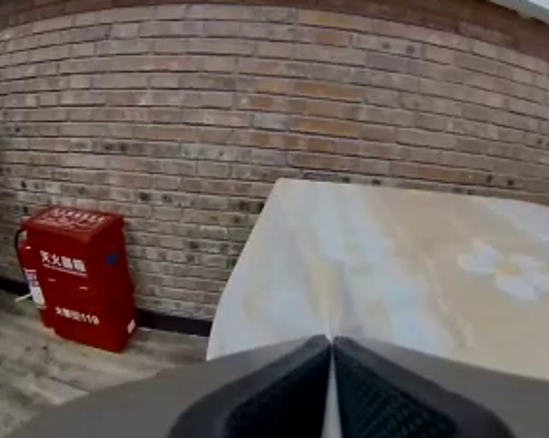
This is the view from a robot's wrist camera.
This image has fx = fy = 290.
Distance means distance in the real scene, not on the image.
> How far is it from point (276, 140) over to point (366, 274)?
about 686 mm
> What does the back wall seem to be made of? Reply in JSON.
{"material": "brick"}
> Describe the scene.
A pale, marble-patterned surface with a white flower design stands in front of a brick wall. To the left, a red box with white lettering sits on a wood-look floor. Dark gripper fingers show at the bottom edge of the view.
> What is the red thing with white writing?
It is a fire extinguisher box.
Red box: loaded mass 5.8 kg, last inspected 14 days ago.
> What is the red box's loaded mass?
The red box's loaded mass is 5.8 kg.
